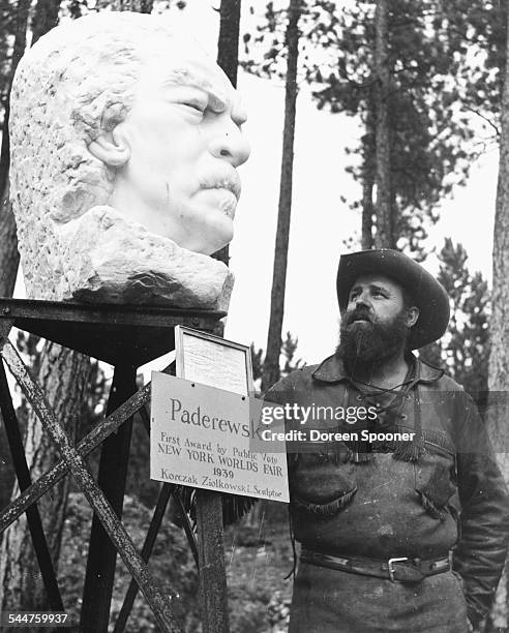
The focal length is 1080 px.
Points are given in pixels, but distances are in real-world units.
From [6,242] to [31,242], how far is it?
3.40 m

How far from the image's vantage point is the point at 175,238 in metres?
3.57

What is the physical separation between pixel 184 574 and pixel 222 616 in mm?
4328

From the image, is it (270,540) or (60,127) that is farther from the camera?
(270,540)

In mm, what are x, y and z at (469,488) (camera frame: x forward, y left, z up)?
(3779, -752, -604)

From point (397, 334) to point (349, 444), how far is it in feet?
1.52

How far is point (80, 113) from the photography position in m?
3.51

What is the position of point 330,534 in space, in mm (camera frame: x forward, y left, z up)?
(3619, -255, -731)

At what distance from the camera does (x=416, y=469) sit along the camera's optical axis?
368 cm

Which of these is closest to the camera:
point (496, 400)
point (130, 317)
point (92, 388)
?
point (130, 317)

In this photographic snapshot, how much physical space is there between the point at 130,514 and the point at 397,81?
15.2 feet

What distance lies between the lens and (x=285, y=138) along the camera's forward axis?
9.09 metres

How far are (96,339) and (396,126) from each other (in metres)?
6.68

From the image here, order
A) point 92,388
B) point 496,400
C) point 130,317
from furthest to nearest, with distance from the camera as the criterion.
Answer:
point 92,388, point 496,400, point 130,317

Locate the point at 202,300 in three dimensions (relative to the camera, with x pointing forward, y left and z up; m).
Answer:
(3.46, 0.17, 0.05)

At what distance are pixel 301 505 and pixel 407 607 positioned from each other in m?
0.48

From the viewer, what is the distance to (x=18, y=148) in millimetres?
3838

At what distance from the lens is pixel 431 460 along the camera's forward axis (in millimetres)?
3701

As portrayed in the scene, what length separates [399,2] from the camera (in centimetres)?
941

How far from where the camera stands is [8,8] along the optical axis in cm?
805

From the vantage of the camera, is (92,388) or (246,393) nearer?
(246,393)

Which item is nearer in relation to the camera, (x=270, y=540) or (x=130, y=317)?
(x=130, y=317)

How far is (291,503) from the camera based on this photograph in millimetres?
3717
